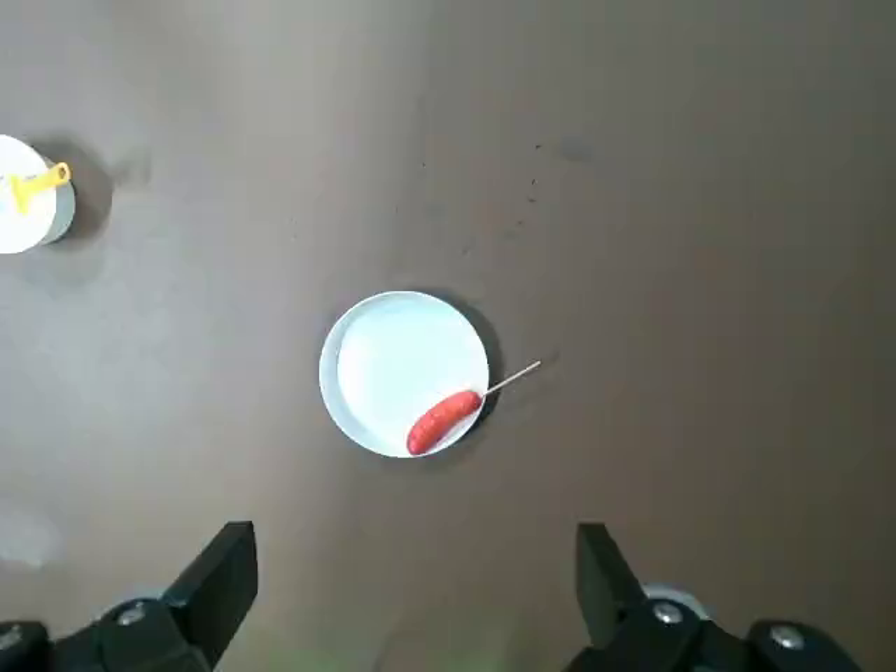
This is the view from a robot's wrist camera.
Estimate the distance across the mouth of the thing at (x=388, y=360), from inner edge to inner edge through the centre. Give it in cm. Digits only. 17
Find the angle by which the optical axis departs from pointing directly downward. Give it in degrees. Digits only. 7
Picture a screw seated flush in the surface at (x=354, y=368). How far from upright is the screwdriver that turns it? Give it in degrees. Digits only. 2
